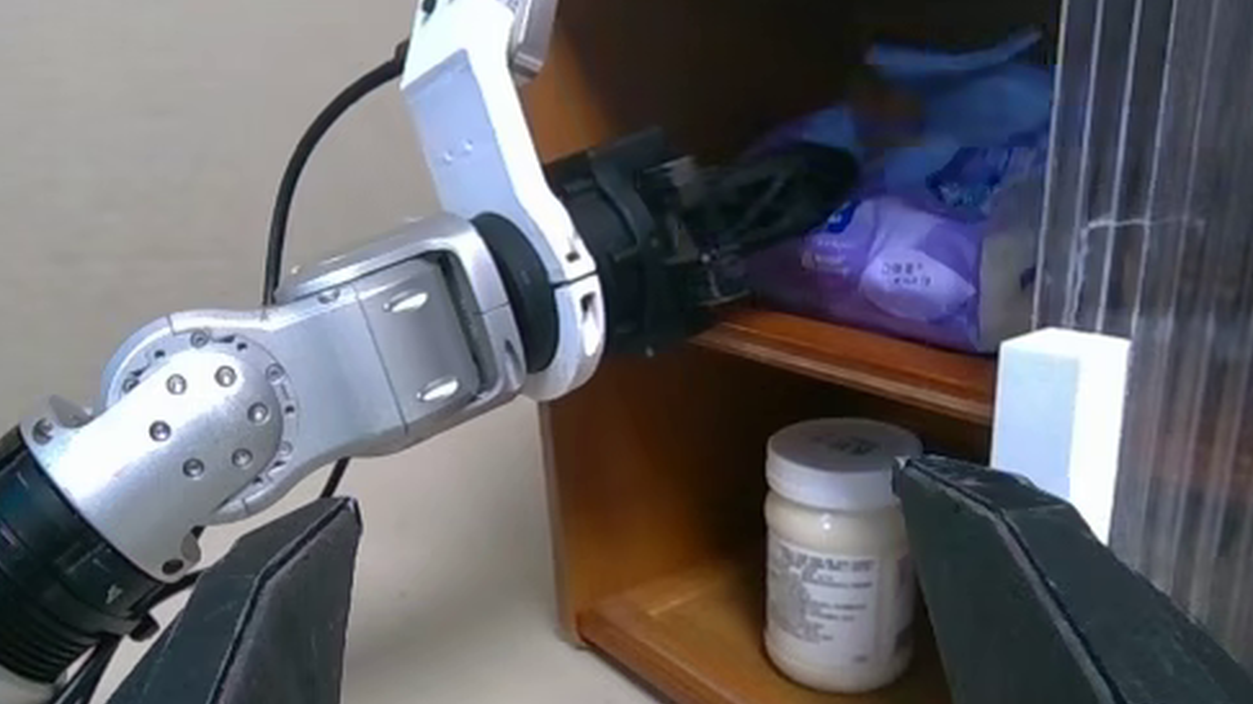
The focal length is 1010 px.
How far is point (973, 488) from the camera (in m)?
0.093
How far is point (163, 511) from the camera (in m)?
0.254
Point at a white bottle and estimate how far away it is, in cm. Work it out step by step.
Position in the image: (841, 571)
Edge pixels: (835, 689), (844, 418)
Size in the image = √((844 − 835)² + (689 − 418)²) = 271 px
Actual size ≈ 10.7 cm
Distance from the camera = focal length × actual size ÷ size in the image = 1010 × 10.7 ÷ 271 = 39.9 cm
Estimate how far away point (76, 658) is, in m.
0.268
